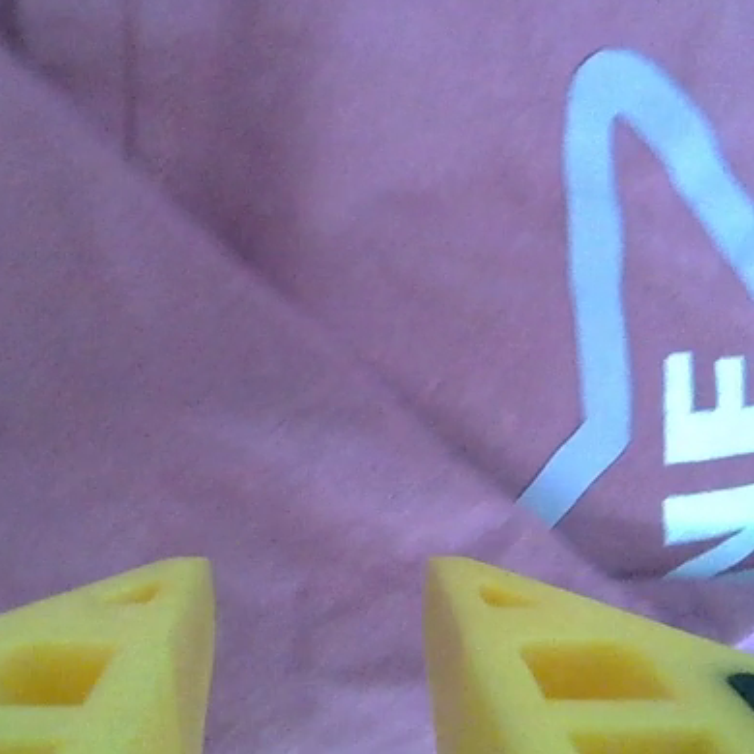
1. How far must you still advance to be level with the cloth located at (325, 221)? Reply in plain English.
To be level with the cloth located at (325, 221), the gripper must still advance 2.2in.
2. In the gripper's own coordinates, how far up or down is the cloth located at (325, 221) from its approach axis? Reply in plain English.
The up/down move of the end effector in its own frame that lines it up with the cloth located at (325, 221) is 1.2in up.
